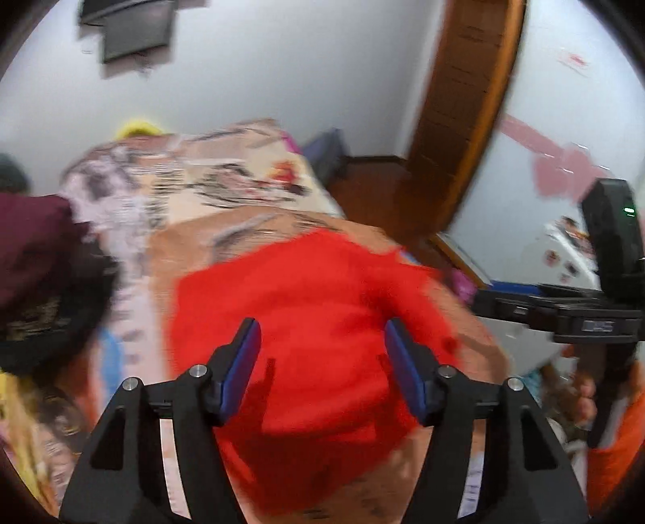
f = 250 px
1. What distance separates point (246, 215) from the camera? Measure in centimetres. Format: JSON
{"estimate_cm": 34}
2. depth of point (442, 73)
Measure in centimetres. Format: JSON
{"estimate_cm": 133}
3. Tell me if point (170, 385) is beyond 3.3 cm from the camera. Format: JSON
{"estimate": true}
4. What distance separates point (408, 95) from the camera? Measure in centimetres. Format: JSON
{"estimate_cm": 166}
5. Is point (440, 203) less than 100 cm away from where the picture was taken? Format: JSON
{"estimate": false}
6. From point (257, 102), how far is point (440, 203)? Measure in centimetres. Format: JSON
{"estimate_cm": 147}
